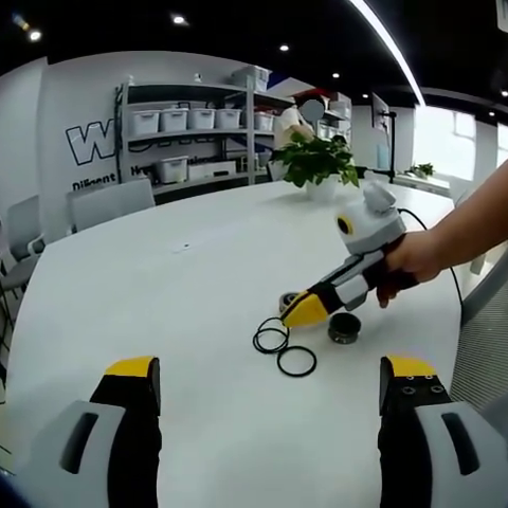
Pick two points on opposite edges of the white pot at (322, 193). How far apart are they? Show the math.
Physical size ≈ 12.6 cm
Edge pixels: (307, 194), (335, 188)
Size in the image = √((335 − 307)² + (194 − 188)²) = 29 px
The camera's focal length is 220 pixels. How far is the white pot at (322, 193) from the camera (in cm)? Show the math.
Distance from the camera = focal length × physical size ÷ size in the image = 220 × 12.6 ÷ 29 = 95.6 cm
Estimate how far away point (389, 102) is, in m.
4.23
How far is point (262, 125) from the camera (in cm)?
256.5
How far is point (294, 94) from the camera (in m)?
3.40
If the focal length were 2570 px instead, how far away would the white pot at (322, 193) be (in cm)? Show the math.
Distance from the camera = focal length × physical size ÷ size in the image = 2570 × 12.6 ÷ 29 = 1116.6 cm
